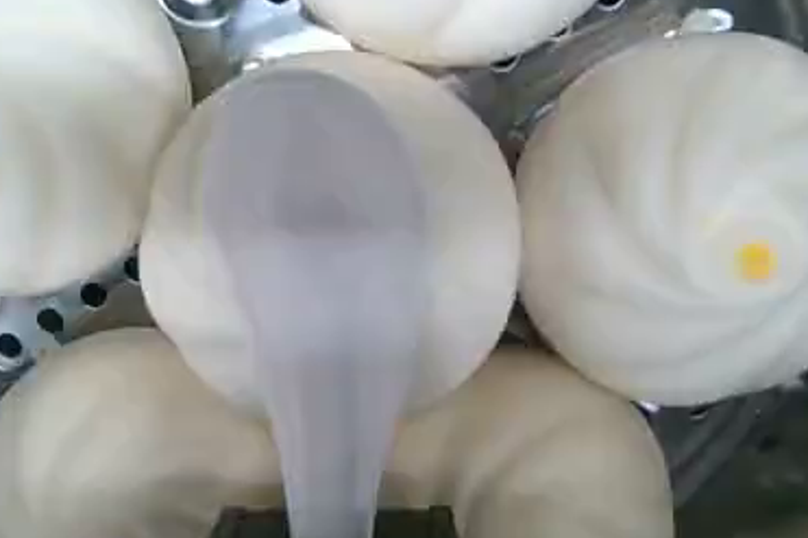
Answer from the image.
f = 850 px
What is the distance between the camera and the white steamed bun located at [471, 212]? 0.164 m
